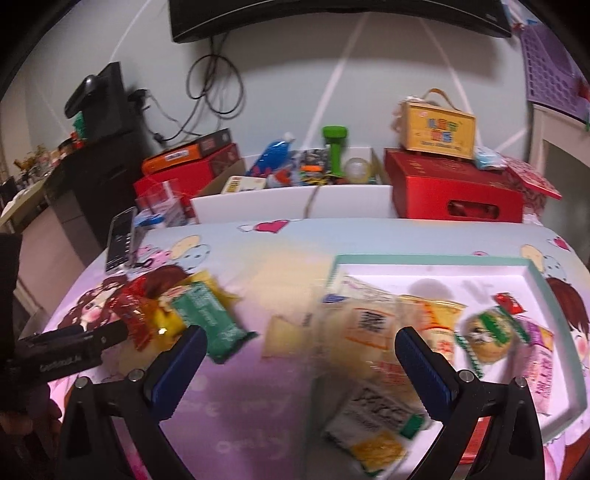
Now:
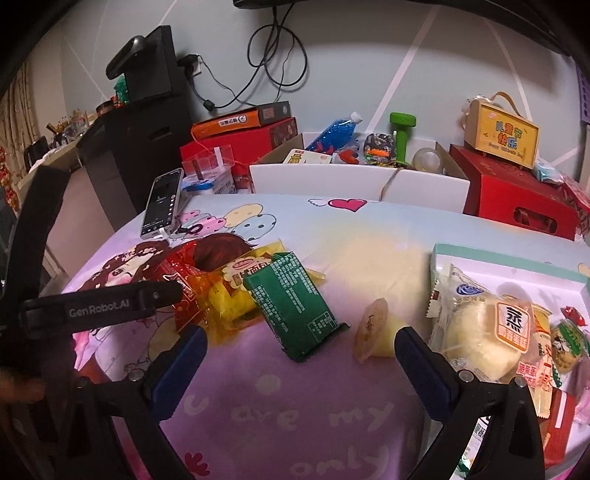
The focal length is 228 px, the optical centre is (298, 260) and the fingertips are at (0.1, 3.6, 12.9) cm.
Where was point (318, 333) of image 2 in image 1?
[227, 341]
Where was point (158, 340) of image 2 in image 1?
[124, 357]
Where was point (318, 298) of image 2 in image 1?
[224, 314]
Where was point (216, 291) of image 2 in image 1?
[157, 315]
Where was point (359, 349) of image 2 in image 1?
[266, 351]
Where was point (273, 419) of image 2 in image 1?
[203, 409]
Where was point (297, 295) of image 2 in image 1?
[209, 313]
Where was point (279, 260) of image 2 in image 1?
[194, 288]
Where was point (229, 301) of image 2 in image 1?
[165, 322]
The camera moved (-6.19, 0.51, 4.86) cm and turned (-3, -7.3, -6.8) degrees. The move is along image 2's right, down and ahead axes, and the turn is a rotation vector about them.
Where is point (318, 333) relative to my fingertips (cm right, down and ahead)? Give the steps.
In image 1: (227, 341)
Lens distortion: too large to triangulate
Depth ≈ 15.9 cm
Right of the camera ≈ 1.4 cm
Down from the camera ≈ 5.3 cm
From the fingertips = (right, down, depth) − fingertips = (1.4, 5.3, 15.9) − (0.1, 3.6, 12.9) = (1.3, 1.7, 3.0) cm
Between the fingers? no
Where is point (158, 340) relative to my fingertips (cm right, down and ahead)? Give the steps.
In image 1: (124, 357)
Lens distortion: too large to triangulate
Depth ≈ 18.1 cm
Right of the camera ≈ -13.6 cm
Down from the camera ≈ 7.7 cm
From the fingertips = (right, down, depth) − fingertips = (-13.6, 7.7, 18.1) − (0.1, 3.6, 12.9) = (-13.7, 4.1, 5.2) cm
Between the fingers? no
